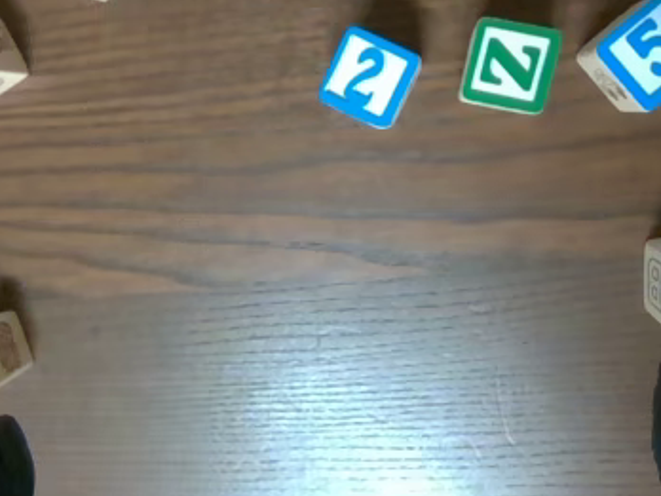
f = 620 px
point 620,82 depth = 8.4 in
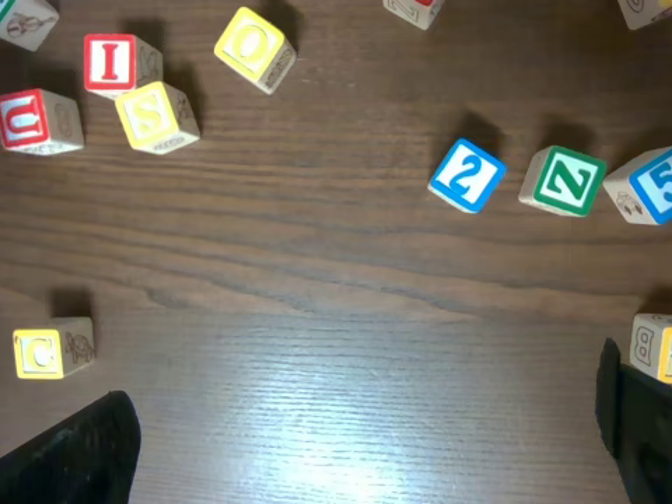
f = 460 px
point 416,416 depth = 11.0 in
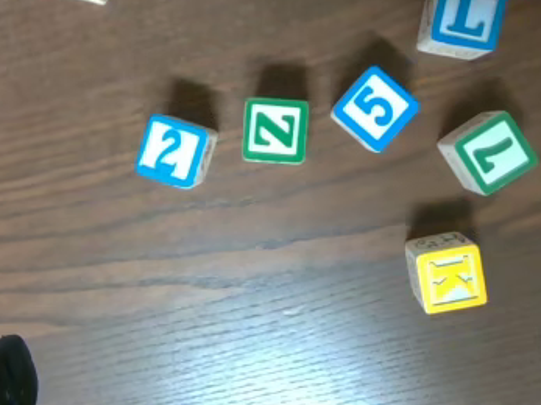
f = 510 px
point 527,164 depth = 9.3 in
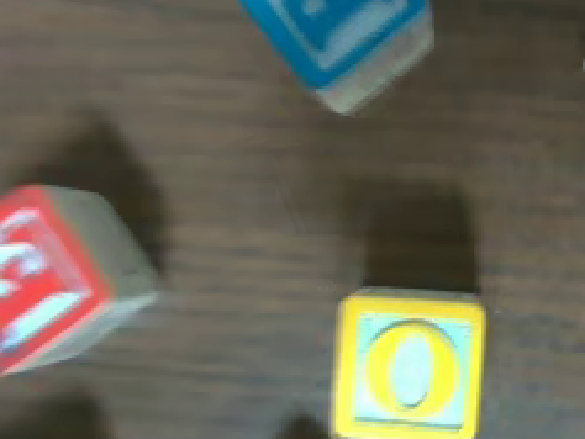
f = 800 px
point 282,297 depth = 7.8 in
